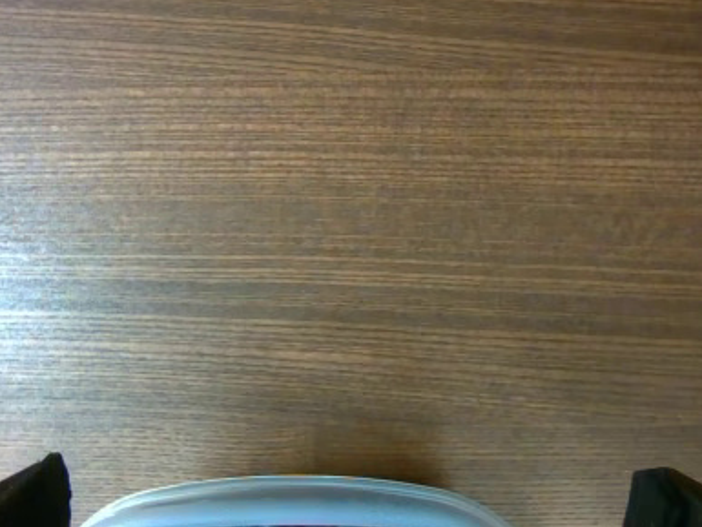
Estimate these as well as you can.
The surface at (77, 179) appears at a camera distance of 0.254 m.
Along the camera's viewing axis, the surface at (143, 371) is 0.251 m out.
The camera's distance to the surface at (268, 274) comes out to 0.250 m.
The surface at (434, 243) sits 0.247 m from the camera.
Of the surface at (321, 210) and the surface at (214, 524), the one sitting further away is the surface at (321, 210).
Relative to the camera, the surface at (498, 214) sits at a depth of 0.247 m.
